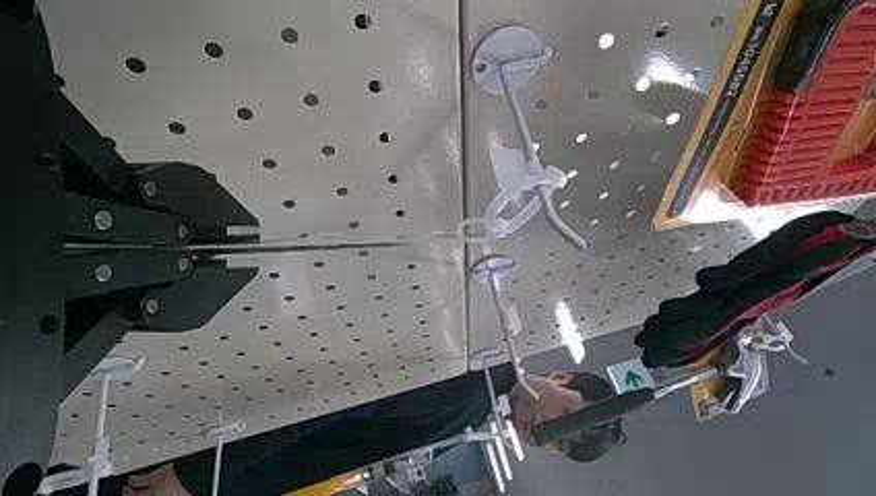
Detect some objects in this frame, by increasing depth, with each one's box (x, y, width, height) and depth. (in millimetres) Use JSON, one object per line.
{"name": "red plastic tool", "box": [733, 0, 143, 207], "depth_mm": 158}
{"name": "white metal hook", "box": [471, 27, 116, 223], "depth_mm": 202}
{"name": "black and red glove", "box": [634, 211, 242, 157], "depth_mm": 276}
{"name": "white metal hook", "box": [471, 254, 68, 145], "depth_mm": 343}
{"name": "white metal hook", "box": [205, 422, 41, 74], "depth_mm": 453}
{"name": "black handled metal tool", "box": [531, 368, 190, 78], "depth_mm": 466}

